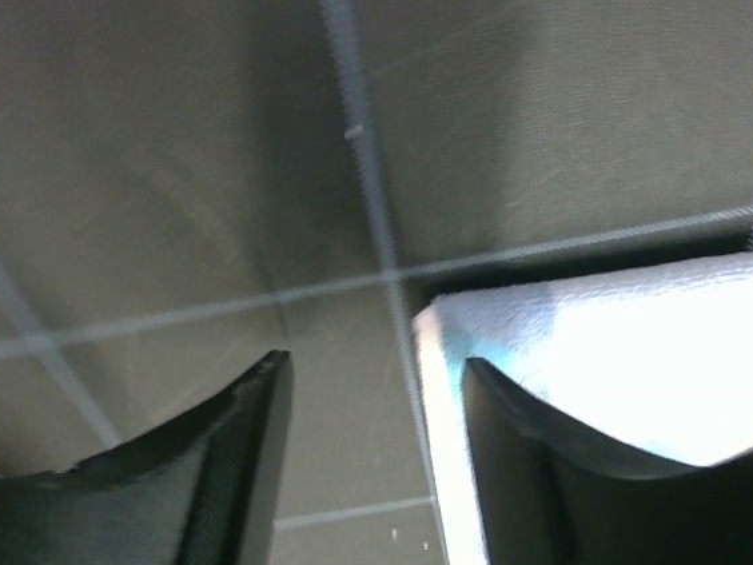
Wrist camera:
Compared with the jaws, the towel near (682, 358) is off to the right.
The along-axis distance from the fingertips to the towel works out to 0.4 in.
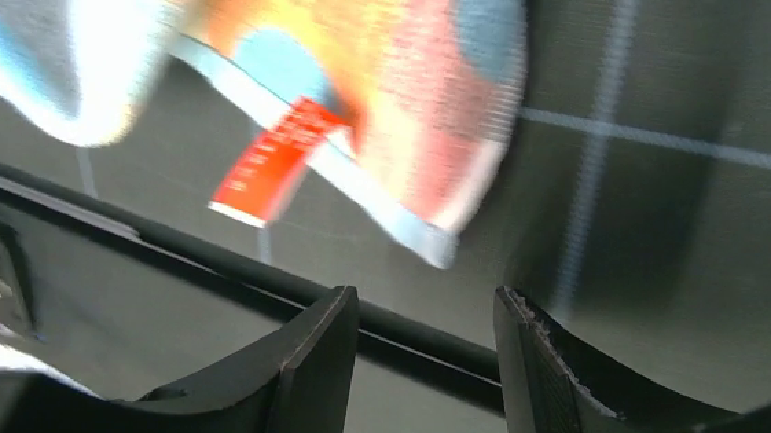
Compared with the jaws, the towel near (382, 15) is off to the left.
The along-axis distance from the fingertips to the towel near (382, 15) works out to 1.9 in.
